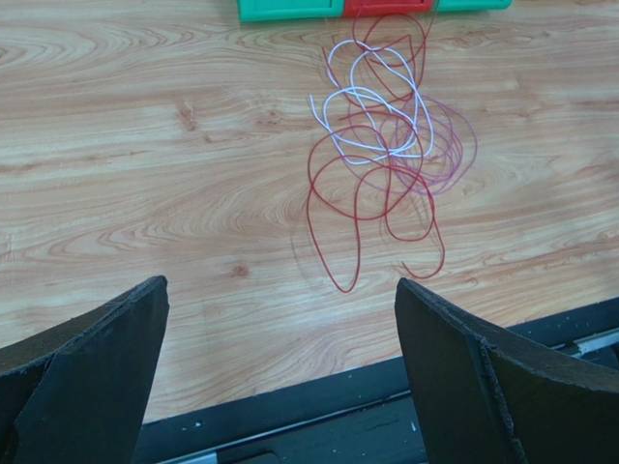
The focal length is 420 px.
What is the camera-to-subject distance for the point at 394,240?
46.0 centimetres

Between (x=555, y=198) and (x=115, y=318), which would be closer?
(x=115, y=318)

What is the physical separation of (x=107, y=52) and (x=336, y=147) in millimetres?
261

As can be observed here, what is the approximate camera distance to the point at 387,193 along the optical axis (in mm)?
470

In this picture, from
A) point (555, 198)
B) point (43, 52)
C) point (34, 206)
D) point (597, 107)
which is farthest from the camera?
point (597, 107)

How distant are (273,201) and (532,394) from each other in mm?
375

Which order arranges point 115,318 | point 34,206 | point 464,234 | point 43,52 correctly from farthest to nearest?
point 464,234, point 43,52, point 34,206, point 115,318

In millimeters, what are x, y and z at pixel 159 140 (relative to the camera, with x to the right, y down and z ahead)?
(-153, -92, 414)

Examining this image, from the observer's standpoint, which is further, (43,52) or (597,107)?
(597,107)

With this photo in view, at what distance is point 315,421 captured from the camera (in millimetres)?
393

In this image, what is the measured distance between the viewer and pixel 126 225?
38.5cm

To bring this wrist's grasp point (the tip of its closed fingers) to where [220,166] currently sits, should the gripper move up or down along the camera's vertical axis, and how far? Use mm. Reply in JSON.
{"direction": "up", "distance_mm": 87}

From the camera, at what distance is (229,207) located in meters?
0.418

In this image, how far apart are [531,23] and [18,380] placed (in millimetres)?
723

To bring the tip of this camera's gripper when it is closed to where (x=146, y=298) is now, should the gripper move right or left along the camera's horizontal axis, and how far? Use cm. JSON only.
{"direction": "left", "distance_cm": 3.8}

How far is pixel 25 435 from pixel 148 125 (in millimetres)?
397

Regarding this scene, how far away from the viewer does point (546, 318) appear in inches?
19.52

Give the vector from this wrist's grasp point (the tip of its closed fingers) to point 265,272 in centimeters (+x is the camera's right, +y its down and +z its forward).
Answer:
(-3.4, 2.0, 26.3)

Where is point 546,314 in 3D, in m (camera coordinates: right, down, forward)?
(0.272, 0.095, 0.493)

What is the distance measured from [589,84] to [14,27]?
2.357 feet

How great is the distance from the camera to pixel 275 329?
15.81 inches

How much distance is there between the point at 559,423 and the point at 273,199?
0.383m

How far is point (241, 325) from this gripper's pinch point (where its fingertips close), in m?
0.260

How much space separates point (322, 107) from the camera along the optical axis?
18.75 inches

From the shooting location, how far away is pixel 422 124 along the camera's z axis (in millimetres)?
509

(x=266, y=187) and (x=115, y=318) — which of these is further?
(x=266, y=187)

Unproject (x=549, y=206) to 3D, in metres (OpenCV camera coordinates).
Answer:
(0.297, -0.032, 0.533)
